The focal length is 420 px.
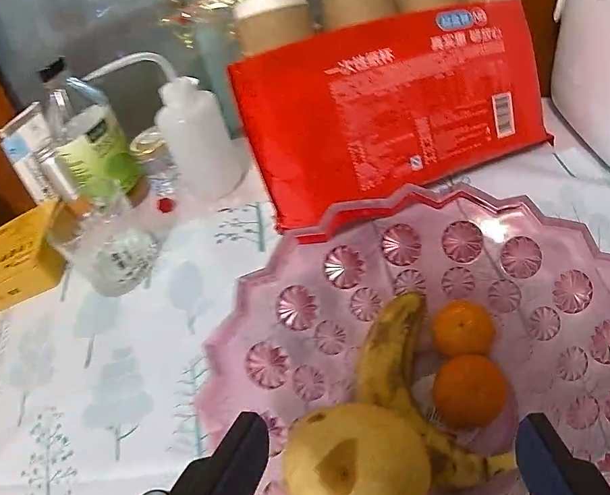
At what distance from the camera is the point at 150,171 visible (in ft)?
1.433

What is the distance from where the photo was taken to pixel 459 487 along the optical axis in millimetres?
195

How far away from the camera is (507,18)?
0.299 metres

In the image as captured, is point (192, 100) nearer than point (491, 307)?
No

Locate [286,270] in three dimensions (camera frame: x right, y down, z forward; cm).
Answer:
(-1.2, 1.4, 27.0)

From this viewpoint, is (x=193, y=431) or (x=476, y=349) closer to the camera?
(x=476, y=349)

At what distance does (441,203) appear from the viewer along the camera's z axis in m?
0.275

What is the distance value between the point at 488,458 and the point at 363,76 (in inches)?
10.84

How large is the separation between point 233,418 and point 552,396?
198 mm

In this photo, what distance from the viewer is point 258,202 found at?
0.413m

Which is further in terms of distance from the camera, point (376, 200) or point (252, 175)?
point (252, 175)

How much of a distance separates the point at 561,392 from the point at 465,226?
13.1 cm

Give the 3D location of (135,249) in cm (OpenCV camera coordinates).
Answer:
(-16.1, -0.3, 37.1)

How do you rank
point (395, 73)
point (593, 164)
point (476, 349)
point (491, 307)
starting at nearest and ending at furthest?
1. point (476, 349)
2. point (491, 307)
3. point (395, 73)
4. point (593, 164)

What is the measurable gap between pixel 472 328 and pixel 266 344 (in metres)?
0.128

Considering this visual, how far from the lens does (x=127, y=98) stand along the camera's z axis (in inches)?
16.38

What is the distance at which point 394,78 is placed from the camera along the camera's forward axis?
299mm

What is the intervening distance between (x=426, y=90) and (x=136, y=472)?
369 mm

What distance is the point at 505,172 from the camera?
0.373 metres

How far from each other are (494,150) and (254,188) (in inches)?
9.46

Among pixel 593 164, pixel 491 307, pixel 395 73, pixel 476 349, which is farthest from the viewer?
pixel 593 164

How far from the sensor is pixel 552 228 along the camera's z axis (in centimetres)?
24.2

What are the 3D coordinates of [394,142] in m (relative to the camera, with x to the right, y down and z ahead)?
(0.068, -0.085, 0.321)
